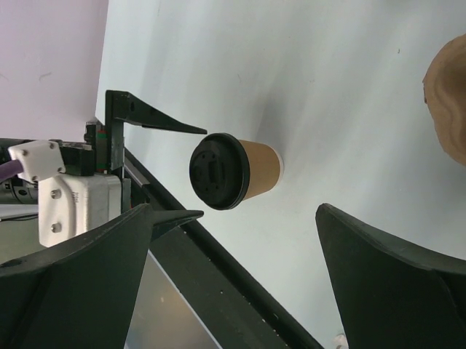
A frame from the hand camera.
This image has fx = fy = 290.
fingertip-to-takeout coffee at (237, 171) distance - 15 cm.
